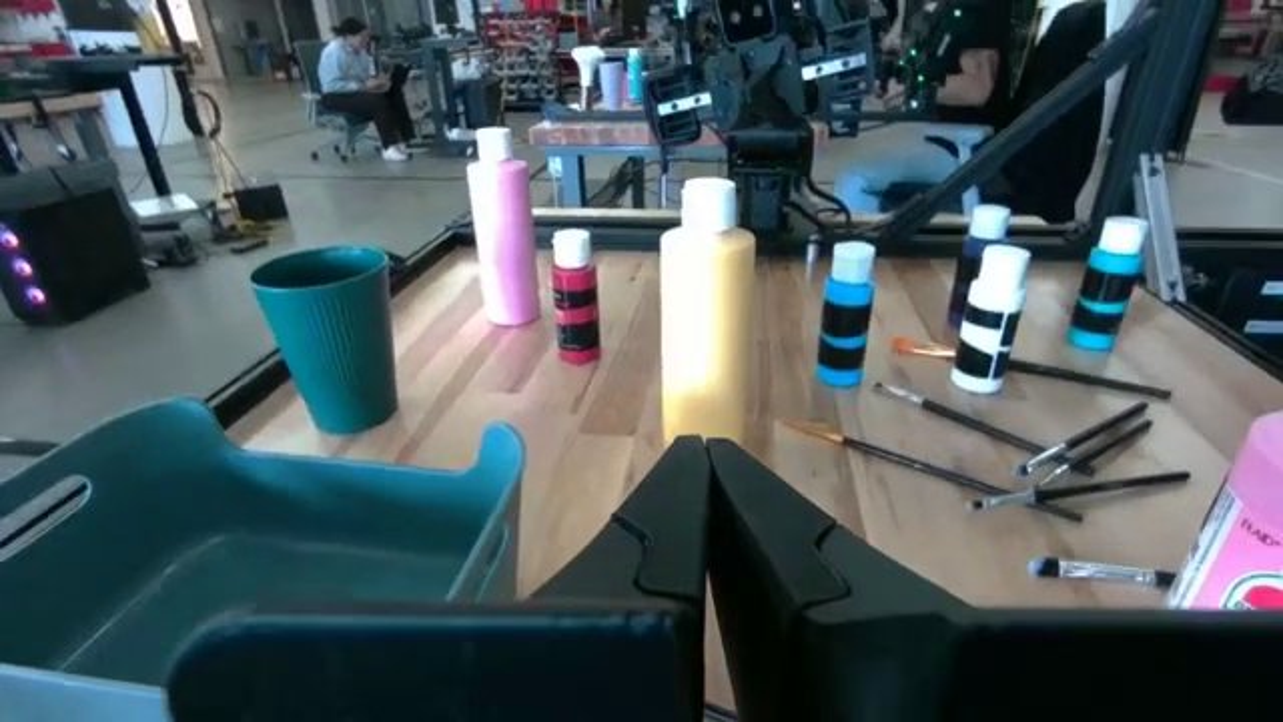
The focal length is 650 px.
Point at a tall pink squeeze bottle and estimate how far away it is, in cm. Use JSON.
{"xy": [496, 173], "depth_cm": 51.8}
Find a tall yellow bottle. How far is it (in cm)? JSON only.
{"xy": [706, 247], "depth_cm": 32.8}
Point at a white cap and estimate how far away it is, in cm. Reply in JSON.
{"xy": [1125, 231], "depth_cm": 47.6}
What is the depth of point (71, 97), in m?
3.27
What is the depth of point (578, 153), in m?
1.76
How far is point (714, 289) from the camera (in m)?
0.33
